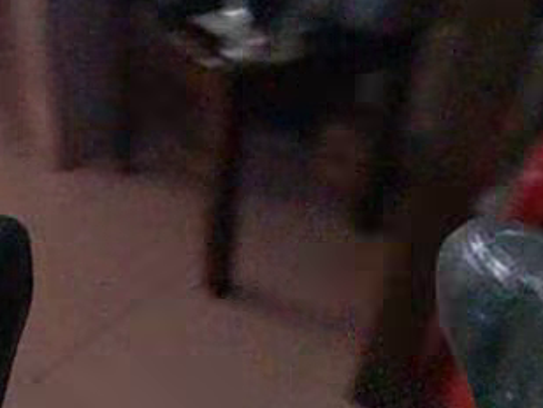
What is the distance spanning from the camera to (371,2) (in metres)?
1.041

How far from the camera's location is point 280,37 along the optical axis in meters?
0.985

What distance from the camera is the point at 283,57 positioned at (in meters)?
0.997

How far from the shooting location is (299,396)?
1.009m

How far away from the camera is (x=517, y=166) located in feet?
3.083

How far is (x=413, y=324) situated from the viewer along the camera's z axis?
3.050ft

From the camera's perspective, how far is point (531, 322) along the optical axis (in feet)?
0.271

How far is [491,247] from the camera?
0.097 meters

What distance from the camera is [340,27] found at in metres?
1.066
